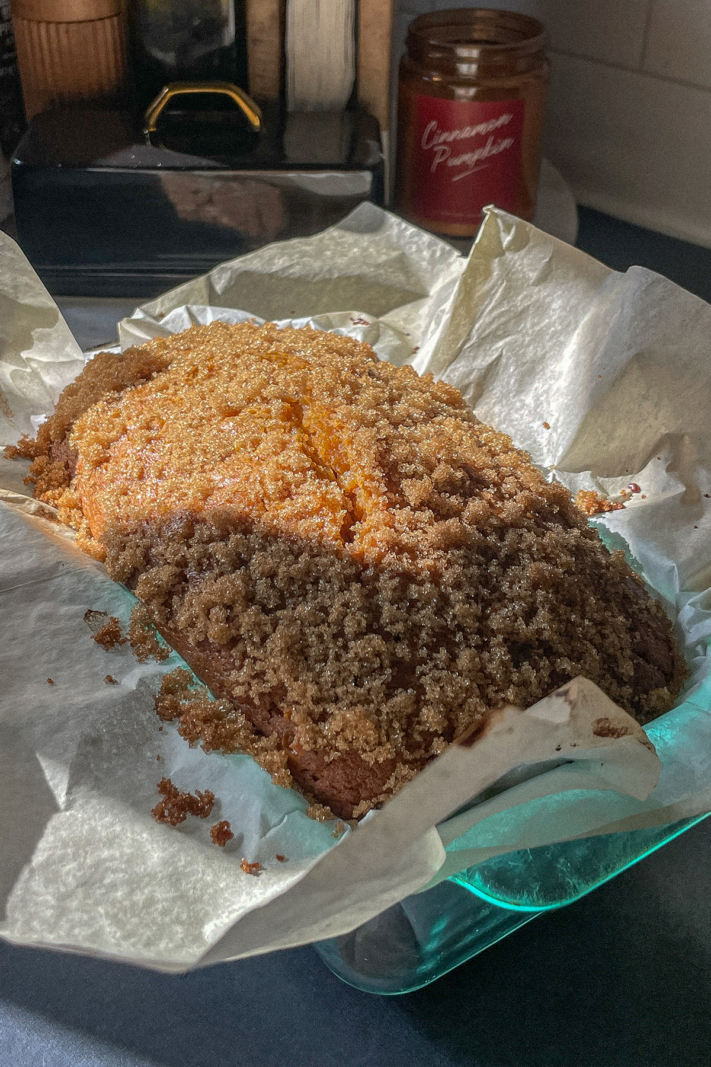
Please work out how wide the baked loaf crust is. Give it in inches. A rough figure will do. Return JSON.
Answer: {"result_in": 5}
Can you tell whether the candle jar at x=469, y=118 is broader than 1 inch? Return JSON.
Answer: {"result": true}
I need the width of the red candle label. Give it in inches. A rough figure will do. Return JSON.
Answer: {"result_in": 2}
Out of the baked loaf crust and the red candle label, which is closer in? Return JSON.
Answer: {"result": "baked loaf crust"}
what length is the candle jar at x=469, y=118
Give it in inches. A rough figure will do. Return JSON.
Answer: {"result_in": 4}
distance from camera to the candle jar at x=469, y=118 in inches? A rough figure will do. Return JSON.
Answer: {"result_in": 24}
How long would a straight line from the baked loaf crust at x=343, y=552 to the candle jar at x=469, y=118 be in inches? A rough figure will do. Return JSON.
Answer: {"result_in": 10}
